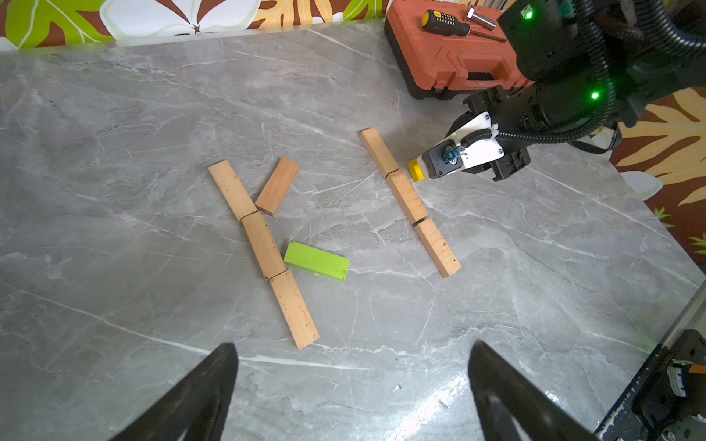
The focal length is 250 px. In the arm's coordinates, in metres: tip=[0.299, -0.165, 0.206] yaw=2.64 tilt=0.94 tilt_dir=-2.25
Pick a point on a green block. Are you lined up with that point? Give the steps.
Green block: at (317, 261)
Spot straight below the gripper: (309, 350)
Offset right in the image ≈ 0.002 m
Offset up in the image ≈ 0.088 m
Image right, in the arm's axes = (cos(yaw), sin(yaw)) = (cos(2.64), sin(2.64)) = (-0.877, 0.481)
Image up, in the arm's axes = (-sin(yaw), cos(yaw)) = (-0.481, -0.877)
Move = offset right × image right + offset up × image up = 0.002 × (-0.877, 0.481) + 0.088 × (-0.481, -0.877) = (-0.044, -0.076) m
Target = tip + move = (0.299, -0.165) + (-0.044, -0.076) = (0.255, -0.241) m
Length of the move = √((-0.044)² + (-0.076)²) = 0.088 m
Lined up (within 0.02 m)? 0.088 ≥ 0.02, so no
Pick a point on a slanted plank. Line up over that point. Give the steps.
Slanted plank: at (276, 186)
Spot straight below the gripper: (309, 350)
Offset right in the image ≈ -0.054 m
Offset up in the image ≈ 0.176 m
Image right, in the arm's axes = (cos(yaw), sin(yaw)) = (cos(2.64), sin(2.64)) = (-0.877, 0.481)
Image up, in the arm's axes = (-sin(yaw), cos(yaw)) = (-0.481, -0.877)
Move = offset right × image right + offset up × image up = -0.054 × (-0.877, 0.481) + 0.176 × (-0.481, -0.877) = (-0.037, -0.180) m
Target = tip + move = (0.299, -0.165) + (-0.037, -0.180) = (0.262, -0.345) m
Length of the move = √((-0.037)² + (-0.180)²) = 0.184 m
Already lined up (within 0.02 m)? 0.184 ≥ 0.02, so no
